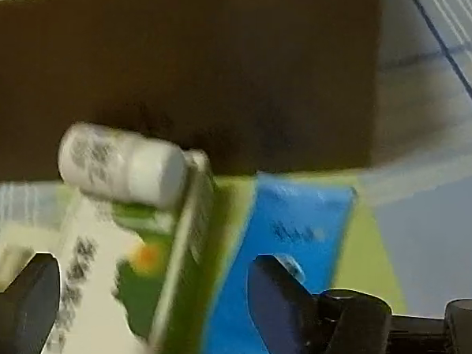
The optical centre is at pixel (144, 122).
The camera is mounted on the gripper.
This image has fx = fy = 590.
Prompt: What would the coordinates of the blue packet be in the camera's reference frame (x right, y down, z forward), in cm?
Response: (6.3, 3.8, 25.2)

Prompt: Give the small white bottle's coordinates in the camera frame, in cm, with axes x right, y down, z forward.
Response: (-1.1, 1.5, 22.9)

